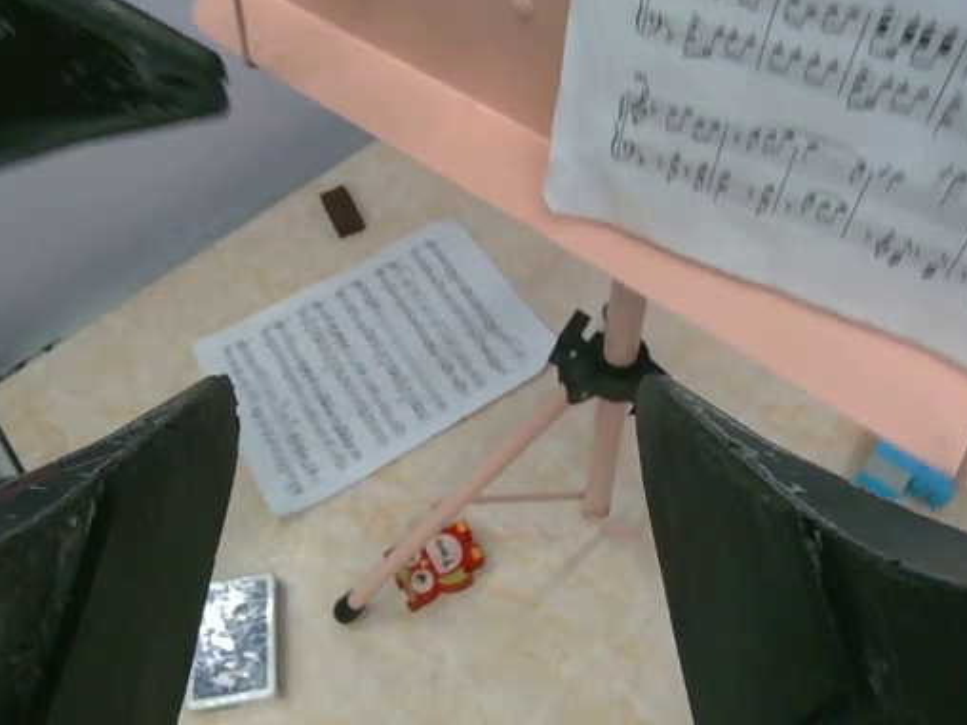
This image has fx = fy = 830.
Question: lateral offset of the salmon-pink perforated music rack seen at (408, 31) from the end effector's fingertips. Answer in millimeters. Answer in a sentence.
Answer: The left-right offset of the salmon-pink perforated music rack with respect to the end effector is 14mm to the left.

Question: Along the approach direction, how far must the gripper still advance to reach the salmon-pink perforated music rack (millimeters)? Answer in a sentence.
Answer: Moving straight along its axis, the tool tip reaches the level of the salmon-pink perforated music rack after 185mm.

